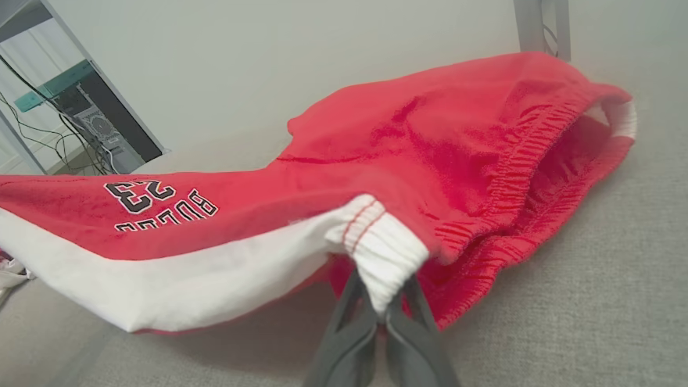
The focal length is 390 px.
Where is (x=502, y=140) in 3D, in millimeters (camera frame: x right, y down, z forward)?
(75, -25, 181)

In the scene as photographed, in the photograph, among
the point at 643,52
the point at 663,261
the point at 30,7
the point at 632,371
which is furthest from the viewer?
the point at 30,7

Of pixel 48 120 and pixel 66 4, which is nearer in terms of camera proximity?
pixel 66 4

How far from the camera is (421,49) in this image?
65.9 cm

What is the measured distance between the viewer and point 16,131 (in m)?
1.592

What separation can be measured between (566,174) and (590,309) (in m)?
0.067

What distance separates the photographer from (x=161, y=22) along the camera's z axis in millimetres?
870

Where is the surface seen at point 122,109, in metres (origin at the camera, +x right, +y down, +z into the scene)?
(-0.869, -0.323, 1.626)

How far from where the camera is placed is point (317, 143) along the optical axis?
0.978ft

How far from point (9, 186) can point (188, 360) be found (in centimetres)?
14.2

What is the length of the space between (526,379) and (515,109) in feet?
0.408

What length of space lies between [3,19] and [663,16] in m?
1.535

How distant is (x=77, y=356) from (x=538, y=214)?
31.6cm

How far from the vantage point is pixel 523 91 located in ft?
0.613

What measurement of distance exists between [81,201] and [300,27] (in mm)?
588

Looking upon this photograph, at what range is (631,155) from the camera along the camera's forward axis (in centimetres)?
19.2

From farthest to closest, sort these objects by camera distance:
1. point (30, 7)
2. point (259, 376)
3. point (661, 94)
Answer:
point (30, 7) → point (661, 94) → point (259, 376)

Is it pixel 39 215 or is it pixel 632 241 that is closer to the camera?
pixel 632 241

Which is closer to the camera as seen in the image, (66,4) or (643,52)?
(643,52)

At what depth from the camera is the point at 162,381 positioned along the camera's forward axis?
0.696ft

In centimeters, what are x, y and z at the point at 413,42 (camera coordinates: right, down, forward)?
(11.7, -24.8, 65.9)

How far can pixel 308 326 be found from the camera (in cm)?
19.3

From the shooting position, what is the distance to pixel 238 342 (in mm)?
208
